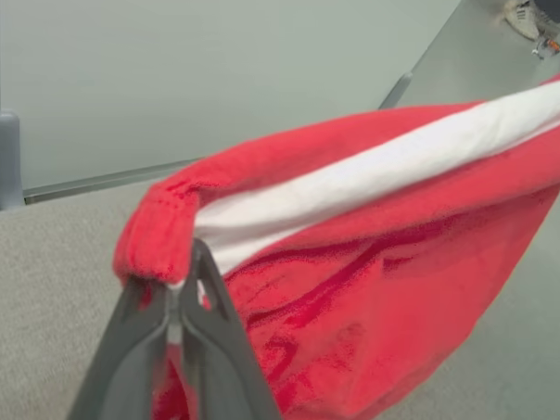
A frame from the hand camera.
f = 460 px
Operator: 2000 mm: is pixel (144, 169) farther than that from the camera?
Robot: No
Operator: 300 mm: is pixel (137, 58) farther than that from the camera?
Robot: Yes
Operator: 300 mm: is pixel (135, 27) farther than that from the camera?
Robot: Yes
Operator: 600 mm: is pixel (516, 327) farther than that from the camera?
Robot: No
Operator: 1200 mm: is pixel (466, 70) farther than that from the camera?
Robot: Yes
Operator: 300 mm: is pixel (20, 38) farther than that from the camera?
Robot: Yes
